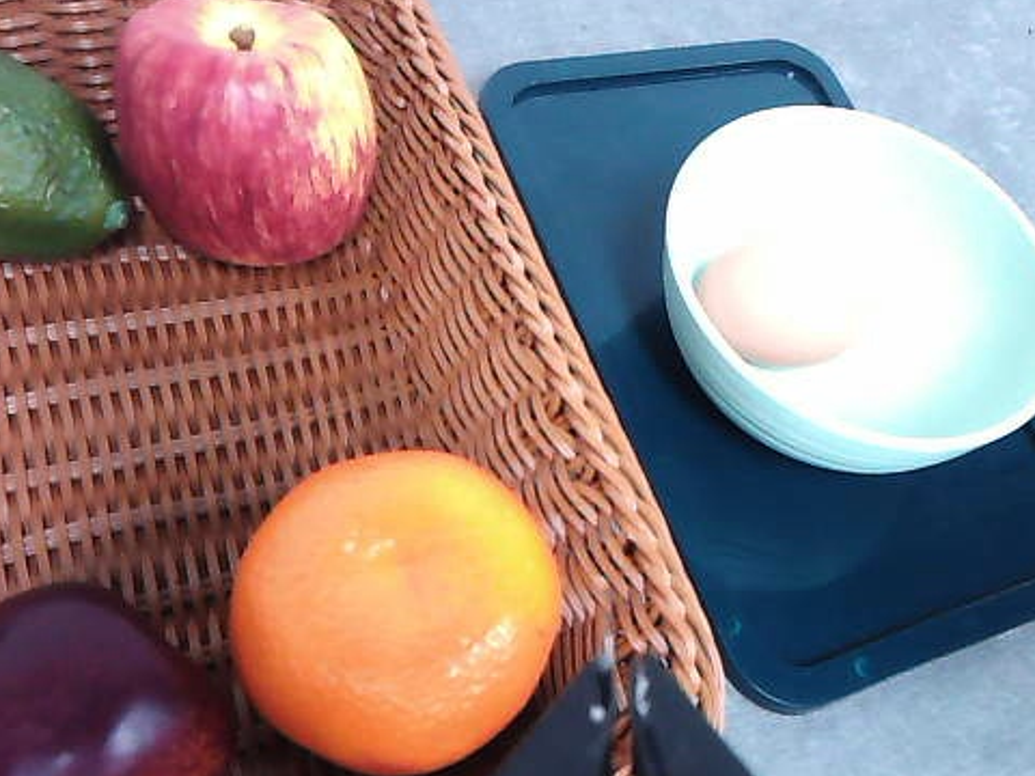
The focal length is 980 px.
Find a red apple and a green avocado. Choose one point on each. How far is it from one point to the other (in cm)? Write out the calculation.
Red apple: pixel (244, 126), depth ≈ 26.0 cm
Green avocado: pixel (1, 149), depth ≈ 25.9 cm
Offset in the image plane ≈ 6.4 cm
Depth offset = 26.0 − 25.9 = 0.1 cm
Distance = √(offset in the image plane² + depth offset²) = √(6.4² + 0.1²) = 6.4 cm
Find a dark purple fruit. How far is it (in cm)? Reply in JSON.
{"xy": [44, 746], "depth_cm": 18.6}
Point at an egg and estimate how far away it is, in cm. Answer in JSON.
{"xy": [777, 307], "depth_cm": 33.0}
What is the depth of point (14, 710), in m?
0.19
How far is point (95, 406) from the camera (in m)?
0.28
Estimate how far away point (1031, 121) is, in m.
0.47
